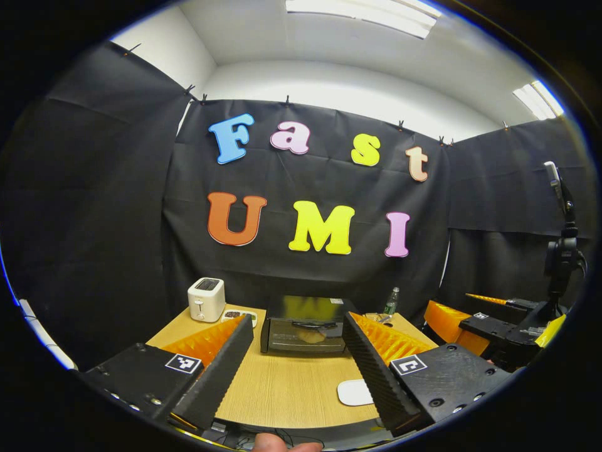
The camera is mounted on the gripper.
the toaster at (206, 299) depth value	68.6 cm.
the food at (311, 337) or pixel (242, 142) farther away	Pixel (242, 142).
estimated depth of pixel (348, 120)	110.8 cm.
excess range of pixel (385, 209) relative to pixel (159, 177)	26.6 cm.
nearest pick (pixel (398, 345), pixel (333, 314))	Pixel (398, 345).
3D distance between pixel (398, 345) and the food at (311, 337)	58.7 cm.
direct distance the toaster at (206, 299)–pixel (385, 209)	106.6 cm.
estimated 3D distance, pixel (303, 198) to pixel (333, 314)	69.5 cm.
